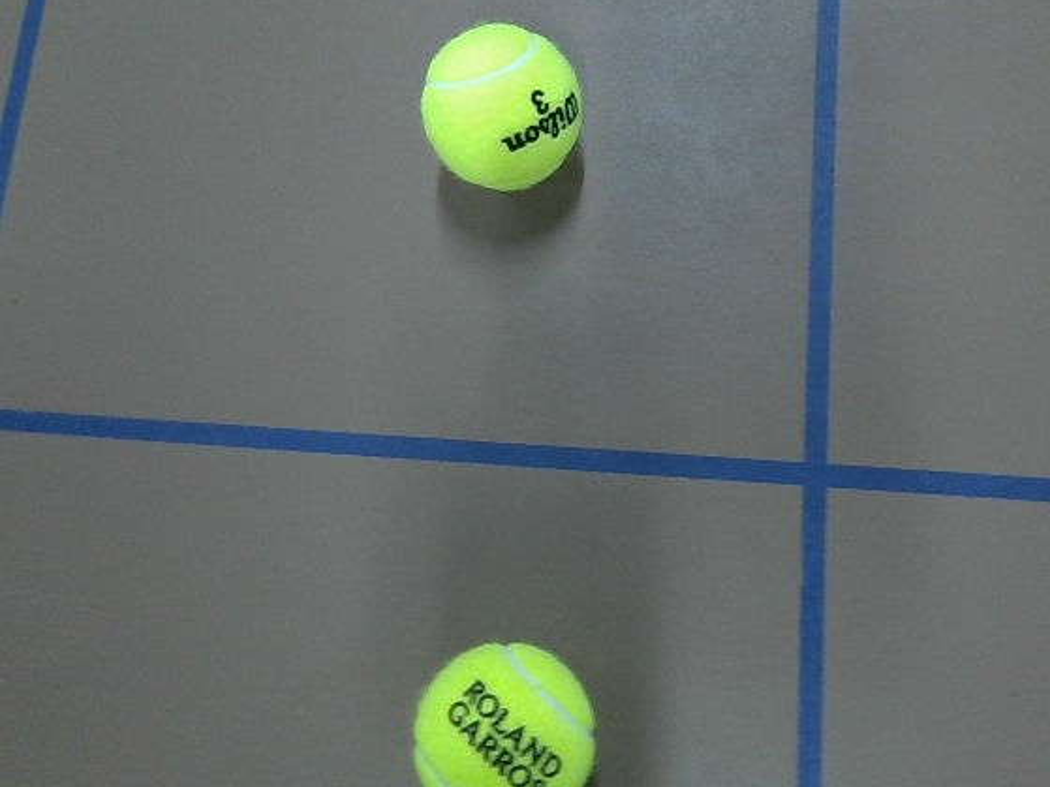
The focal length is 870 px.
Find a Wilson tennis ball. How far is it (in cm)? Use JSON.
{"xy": [502, 108], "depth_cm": 34.9}
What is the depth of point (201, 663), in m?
0.387
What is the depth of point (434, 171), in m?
0.414
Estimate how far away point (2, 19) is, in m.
0.447
